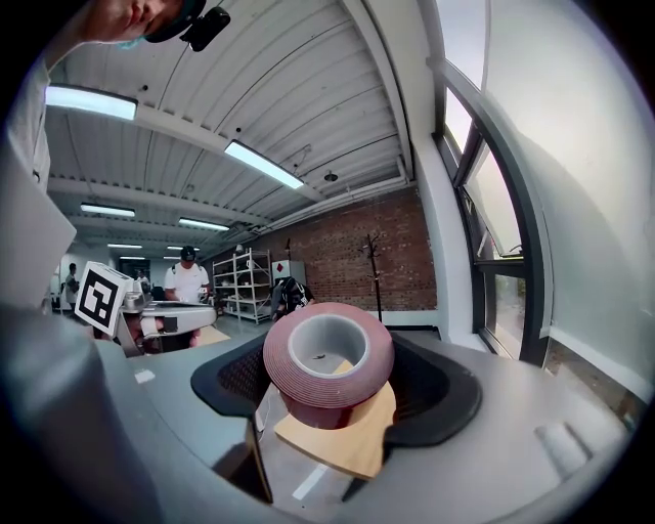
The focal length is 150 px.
Query: What's the distance to the spot at (402, 249) from the camera position, in feet? No need to be exact. Don't use digits.
Result: Eight feet.
Query: Which one is closer to the lens, the spot at (339, 245) or the spot at (273, 232), in this image?
Result: The spot at (339, 245).
Query: Need depth of the spot at (416, 263) from the camera. [feet] No need to be exact. Don't use digits.
Result: Eight feet.
Query: The spot at (351, 137) is how far from the spot at (302, 199), in feet? No need to be exact. Don't use digits.
Result: Six feet.
Query: What's the distance to the spot at (351, 137) from the camera position, in feet? No need to be exact. Don't use digits.
Result: Six feet.
